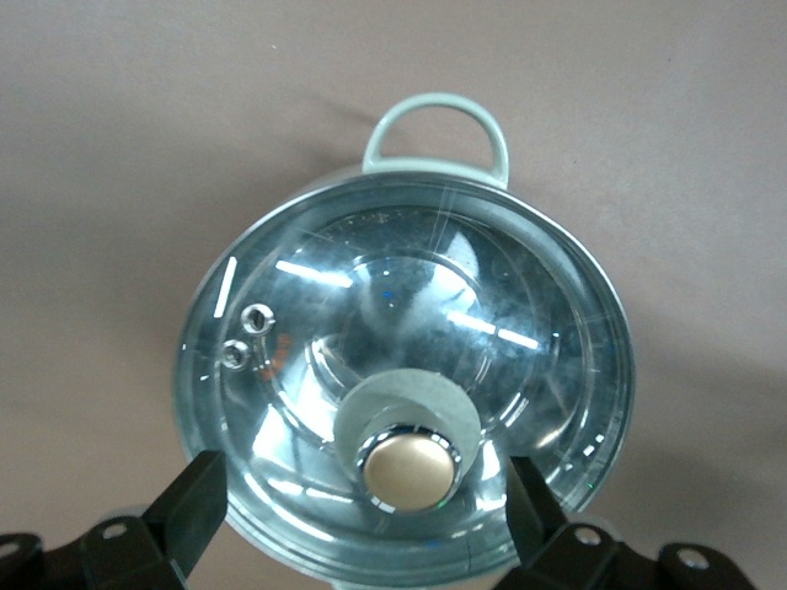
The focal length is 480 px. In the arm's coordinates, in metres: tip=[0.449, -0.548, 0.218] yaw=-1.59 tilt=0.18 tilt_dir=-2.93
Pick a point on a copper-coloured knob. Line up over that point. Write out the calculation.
Copper-coloured knob: at (406, 467)
Where the gripper would land: (368, 434)
Gap right in the image: about 0.015 m
Gap up in the image: about -0.013 m
Image right, in the arm's axes = (cos(yaw), sin(yaw)) = (cos(-1.59), sin(-1.59)) = (-0.019, -1.000)
Image up, in the arm's axes = (-sin(yaw), cos(yaw)) = (1.000, -0.019)
Move = gap right * image right + gap up * image up = 0.015 * (-0.019, -1.000) + (-0.013) * (1.000, -0.019) = (-0.013, -0.015) m
Target = tip + move = (0.449, -0.548) + (-0.013, -0.015) = (0.436, -0.563) m
Length of the move = sqrt((-0.013)^2 + (-0.015)^2) = 0.01985 m
Lined up before the move (within 0.02 m)? 0.01985 < 0.02, so yes
